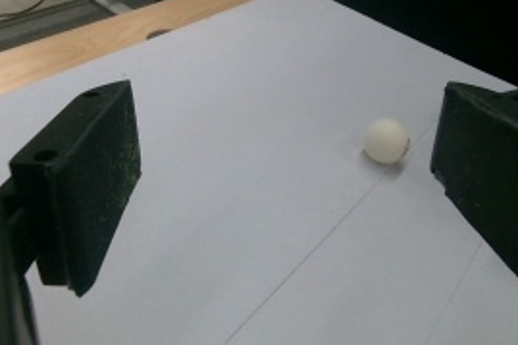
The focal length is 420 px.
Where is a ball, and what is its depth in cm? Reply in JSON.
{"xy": [386, 141], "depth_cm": 35.8}
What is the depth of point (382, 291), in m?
0.29
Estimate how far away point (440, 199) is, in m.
0.36
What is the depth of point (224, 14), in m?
0.57
